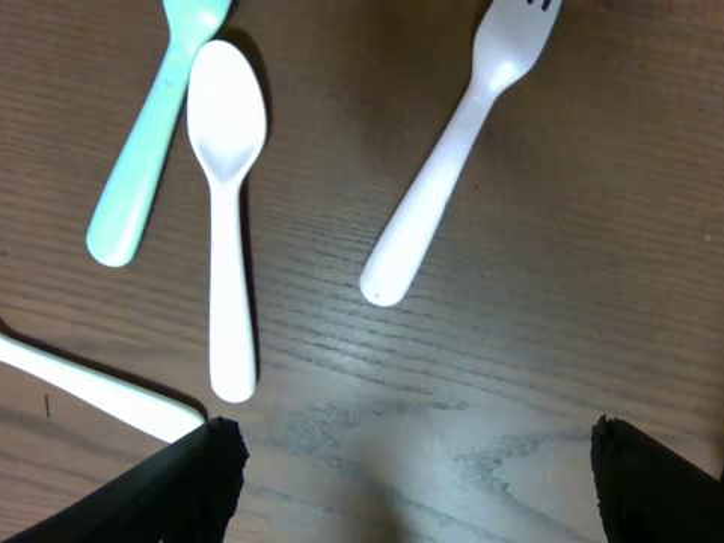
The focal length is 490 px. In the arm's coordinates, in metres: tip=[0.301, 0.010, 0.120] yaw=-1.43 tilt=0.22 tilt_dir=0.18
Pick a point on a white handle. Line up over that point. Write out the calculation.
White handle: at (400, 249)
Going straight down, the gripper lands at: (413, 280)
Gap right in the image ≈ -0.006 m
Gap up in the image ≈ 0.015 m
Image right, in the arm's axes = (cos(yaw), sin(yaw)) = (cos(-1.43), sin(-1.43)) = (0.140, -0.990)
Image up, in the arm's axes = (-sin(yaw), cos(yaw)) = (0.990, 0.140)
Move = gap right × image right + gap up × image up = -0.006 × (0.140, -0.990) + 0.015 × (0.990, 0.140) = (0.014, 0.008) m
New position = tip + move = (0.301, 0.010) + (0.014, 0.008) = (0.315, 0.018) m
Distance to move = √(0.014² + 0.008²) = 0.016 m
Lined up before the move (within 0.02 m)? 0.016 < 0.02, so yes
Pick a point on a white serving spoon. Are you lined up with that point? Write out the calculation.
White serving spoon: at (225, 103)
Going straight down, the gripper lands at: (413, 280)
Gap right in the image ≈ -0.077 m
Gap up in the image ≈ 0.075 m
Image right, in the arm's axes = (cos(yaw), sin(yaw)) = (cos(-1.43), sin(-1.43)) = (0.140, -0.990)
Image up, in the arm's axes = (-sin(yaw), cos(yaw)) = (0.990, 0.140)
Move = gap right × image right + gap up × image up = -0.077 × (0.140, -0.990) + 0.075 × (0.990, 0.140) = (0.063, 0.087) m
New position = tip + move = (0.301, 0.010) + (0.063, 0.087) = (0.364, 0.097) m
Distance to move = √(0.063² + 0.087²) = 0.107 m
Lined up (within 0.02 m)? 0.107 ≥ 0.02, so no
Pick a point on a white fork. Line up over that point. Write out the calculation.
White fork: at (490, 82)
Going straight down, the gripper lands at: (413, 280)
Gap right in the image ≈ 0.030 m
Gap up in the image ≈ 0.084 m
Image right, in the arm's axes = (cos(yaw), sin(yaw)) = (cos(-1.43), sin(-1.43)) = (0.140, -0.990)
Image up, in the arm's axes = (-sin(yaw), cos(yaw)) = (0.990, 0.140)
Move = gap right × image right + gap up × image up = 0.030 × (0.140, -0.990) + 0.084 × (0.990, 0.140) = (0.087, -0.018) m
New position = tip + move = (0.301, 0.010) + (0.087, -0.018) = (0.388, -0.008) m
Distance to move = √(0.087² + (-0.018)²) = 0.089 m
Lined up before the move (within 0.02 m)? 0.089 ≥ 0.02, so no
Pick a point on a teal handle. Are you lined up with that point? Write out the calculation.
Teal handle: at (122, 211)
Going straight down, the gripper lands at: (413, 280)
Gap right in the image ≈ -0.127 m
Gap up in the image ≈ 0.030 m
Image right, in the arm's axes = (cos(yaw), sin(yaw)) = (cos(-1.43), sin(-1.43)) = (0.140, -0.990)
Image up, in the arm's axes = (-sin(yaw), cos(yaw)) = (0.990, 0.140)
Move = gap right × image right + gap up × image up = -0.127 × (0.140, -0.990) + 0.030 × (0.990, 0.140) = (0.012, 0.130) m
New position = tip + move = (0.301, 0.010) + (0.012, 0.130) = (0.313, 0.140) m
Distance to move = √(0.012² + 0.130²) = 0.131 m
Lined up (within 0.02 m)? 0.131 ≥ 0.02, so no
